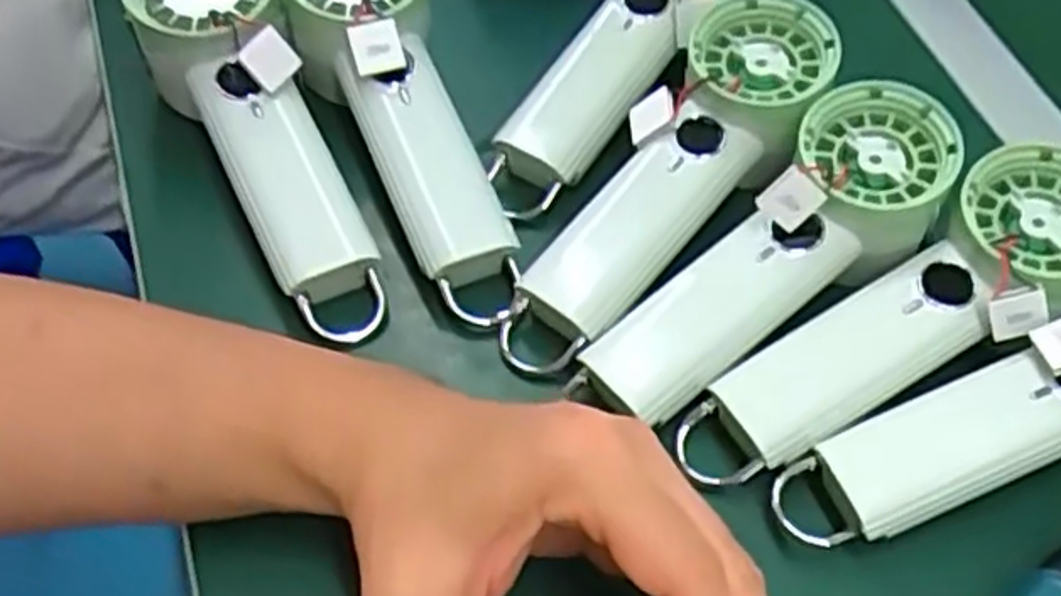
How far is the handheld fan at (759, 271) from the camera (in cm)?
39.0
